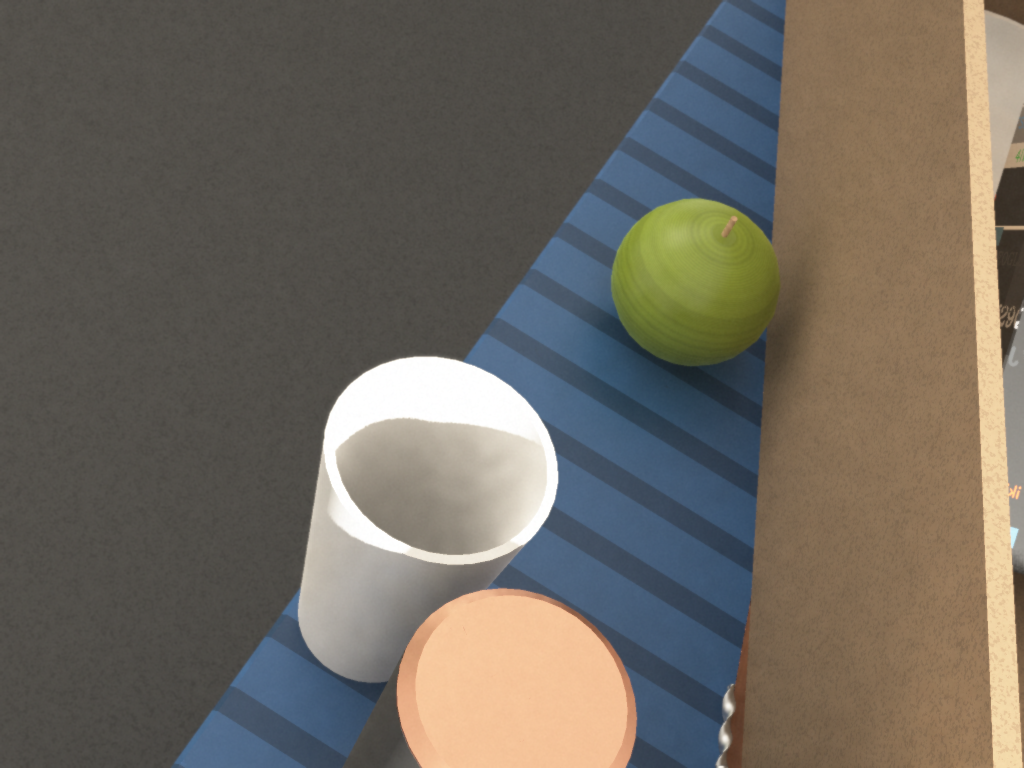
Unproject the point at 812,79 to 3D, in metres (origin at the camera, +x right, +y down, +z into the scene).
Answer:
(0.134, -0.136, 0.722)

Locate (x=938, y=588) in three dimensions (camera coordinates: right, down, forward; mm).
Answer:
(119, 57, 452)

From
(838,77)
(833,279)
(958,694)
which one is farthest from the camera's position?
(838,77)

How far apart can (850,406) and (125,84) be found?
141.6cm

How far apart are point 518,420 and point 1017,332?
8.00 inches

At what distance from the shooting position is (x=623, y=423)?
2.089 feet

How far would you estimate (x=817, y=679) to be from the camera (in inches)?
20.52

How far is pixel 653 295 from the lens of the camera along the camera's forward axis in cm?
61.9

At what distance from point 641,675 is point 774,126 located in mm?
297

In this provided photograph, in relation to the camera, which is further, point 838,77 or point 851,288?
point 838,77

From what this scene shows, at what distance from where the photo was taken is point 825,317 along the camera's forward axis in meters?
0.613

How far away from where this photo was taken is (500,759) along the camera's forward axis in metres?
0.413

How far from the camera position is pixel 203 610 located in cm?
149.7

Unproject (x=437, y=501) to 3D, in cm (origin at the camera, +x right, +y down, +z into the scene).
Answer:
(-2.5, 3.9, 53.9)

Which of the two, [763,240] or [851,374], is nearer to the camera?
[851,374]

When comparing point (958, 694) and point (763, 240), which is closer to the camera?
point (958, 694)

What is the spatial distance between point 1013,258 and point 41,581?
1.088m

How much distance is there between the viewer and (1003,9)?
0.827m

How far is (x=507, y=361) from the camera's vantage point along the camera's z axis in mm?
638

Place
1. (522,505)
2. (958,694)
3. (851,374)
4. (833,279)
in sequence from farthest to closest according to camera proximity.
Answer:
1. (833,279)
2. (851,374)
3. (522,505)
4. (958,694)

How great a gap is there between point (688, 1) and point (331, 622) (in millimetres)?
1775

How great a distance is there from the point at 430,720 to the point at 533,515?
0.274 ft

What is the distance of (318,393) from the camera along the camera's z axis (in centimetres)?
166.2
